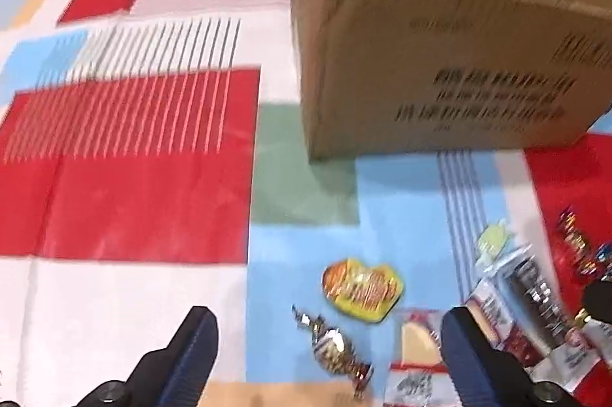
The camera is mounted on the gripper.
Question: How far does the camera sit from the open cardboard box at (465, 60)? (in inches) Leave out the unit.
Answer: 7.8

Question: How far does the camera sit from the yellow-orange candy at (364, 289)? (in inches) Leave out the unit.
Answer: 9.0

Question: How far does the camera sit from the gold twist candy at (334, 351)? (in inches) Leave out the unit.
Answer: 8.5

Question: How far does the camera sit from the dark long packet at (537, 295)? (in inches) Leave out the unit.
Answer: 9.2

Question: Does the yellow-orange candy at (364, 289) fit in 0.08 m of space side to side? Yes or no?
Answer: Yes.

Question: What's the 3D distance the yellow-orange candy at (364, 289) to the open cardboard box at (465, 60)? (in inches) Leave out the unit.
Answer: 5.5

